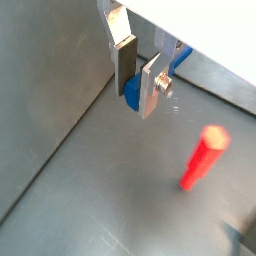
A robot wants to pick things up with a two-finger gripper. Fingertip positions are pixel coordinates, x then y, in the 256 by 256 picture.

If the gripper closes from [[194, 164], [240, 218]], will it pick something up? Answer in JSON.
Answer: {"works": false, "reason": "finger_hits_object"}

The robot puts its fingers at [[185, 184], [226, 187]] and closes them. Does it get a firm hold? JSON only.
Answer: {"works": false, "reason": "slips"}

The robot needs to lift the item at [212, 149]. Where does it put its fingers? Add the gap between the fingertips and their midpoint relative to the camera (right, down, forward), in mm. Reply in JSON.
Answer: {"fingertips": [[187, 140], [220, 173]], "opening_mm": 42, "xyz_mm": [88, 23, 176]}

